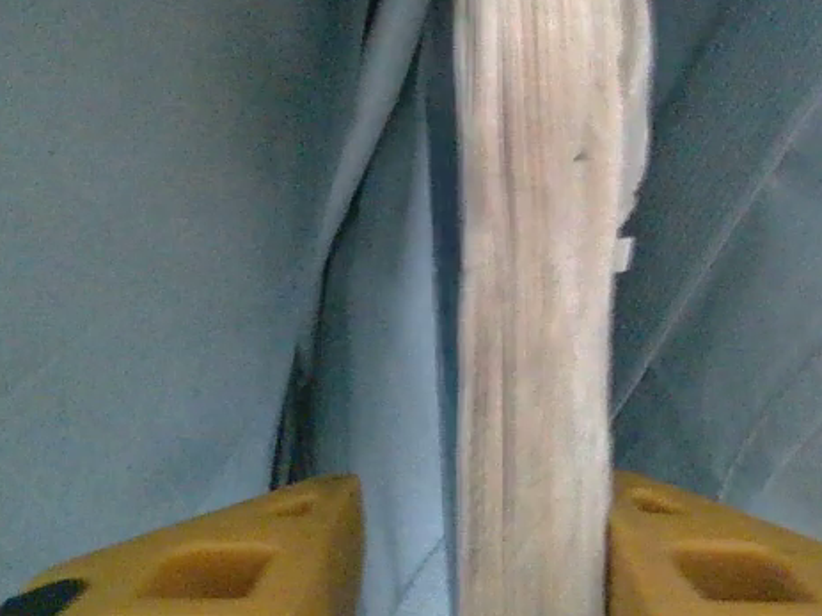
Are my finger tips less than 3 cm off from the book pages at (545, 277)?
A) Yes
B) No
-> B
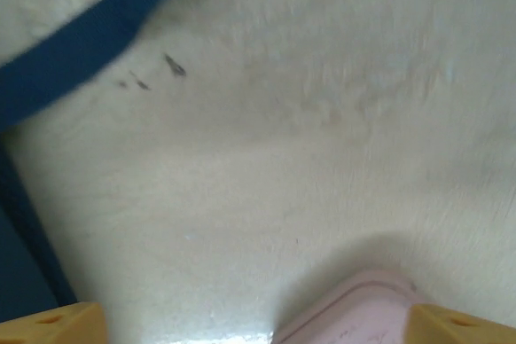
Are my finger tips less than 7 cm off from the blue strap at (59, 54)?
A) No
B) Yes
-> A
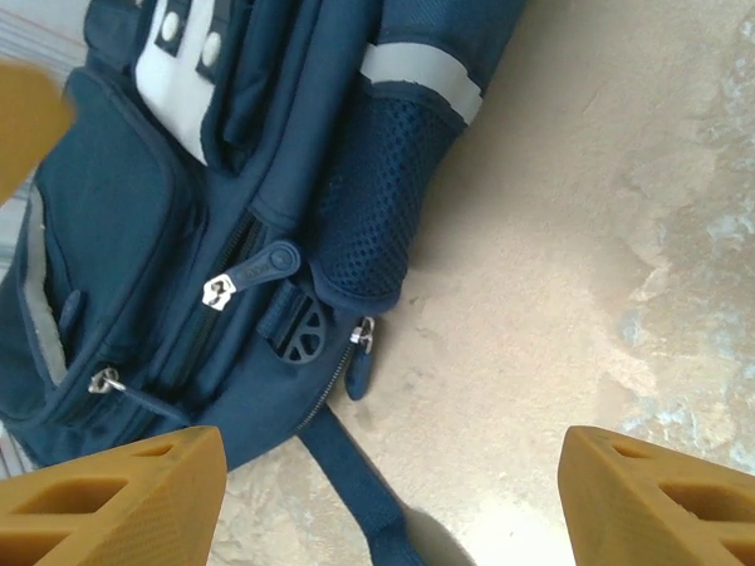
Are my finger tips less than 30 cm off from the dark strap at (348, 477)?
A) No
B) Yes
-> B
